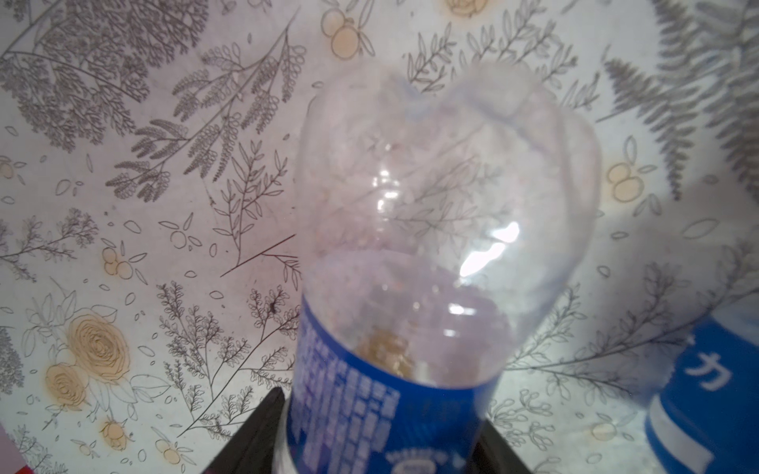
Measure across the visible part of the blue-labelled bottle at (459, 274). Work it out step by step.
Actual span ≈ 10.4 cm
Opposite edges: (302, 263), (565, 282)
Span in the image = √((565 - 302)² + (282 - 263)²) = 264 px
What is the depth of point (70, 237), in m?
0.13
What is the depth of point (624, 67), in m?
0.08
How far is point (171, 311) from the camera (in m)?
0.13
